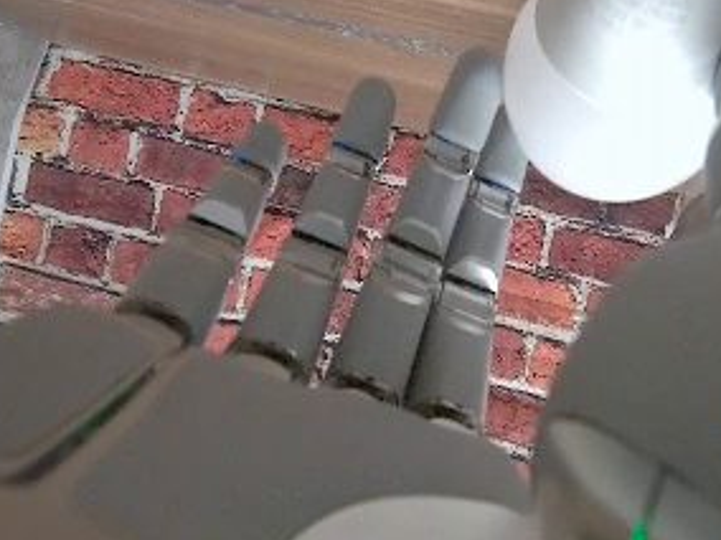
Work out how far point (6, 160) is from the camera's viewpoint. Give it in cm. 83.7 cm
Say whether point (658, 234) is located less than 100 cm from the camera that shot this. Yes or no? yes
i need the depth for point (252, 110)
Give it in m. 0.784 m
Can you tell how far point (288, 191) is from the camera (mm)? 772 mm
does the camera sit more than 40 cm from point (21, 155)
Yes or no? yes
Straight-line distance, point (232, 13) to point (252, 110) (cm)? 25.8 cm
